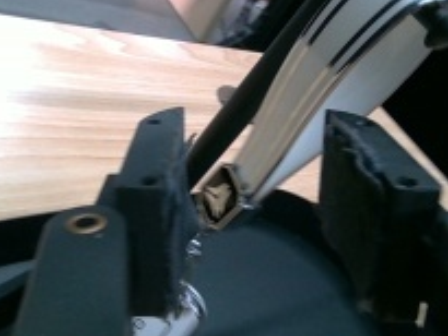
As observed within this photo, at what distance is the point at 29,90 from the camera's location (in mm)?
290

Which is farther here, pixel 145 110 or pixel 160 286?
pixel 145 110

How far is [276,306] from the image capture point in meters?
0.275

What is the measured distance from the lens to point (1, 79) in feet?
0.928

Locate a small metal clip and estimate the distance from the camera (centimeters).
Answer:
(221, 197), 14.4 centimeters

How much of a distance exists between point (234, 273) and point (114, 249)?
21.4cm

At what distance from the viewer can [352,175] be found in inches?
3.48

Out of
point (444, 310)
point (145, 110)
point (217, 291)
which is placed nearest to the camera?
point (444, 310)

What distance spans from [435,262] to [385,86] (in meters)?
0.038

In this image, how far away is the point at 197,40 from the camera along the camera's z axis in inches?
80.44

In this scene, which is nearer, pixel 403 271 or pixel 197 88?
pixel 403 271

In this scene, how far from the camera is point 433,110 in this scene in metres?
1.273

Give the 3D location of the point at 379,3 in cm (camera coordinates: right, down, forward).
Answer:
(2.7, -2.9, 8.3)

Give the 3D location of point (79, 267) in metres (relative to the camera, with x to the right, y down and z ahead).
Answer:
(-0.019, 0.013, 0.064)

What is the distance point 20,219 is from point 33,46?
0.175 metres

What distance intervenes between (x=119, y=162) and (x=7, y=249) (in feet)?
0.339

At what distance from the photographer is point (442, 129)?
125.8cm

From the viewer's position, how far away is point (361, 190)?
8.5 centimetres
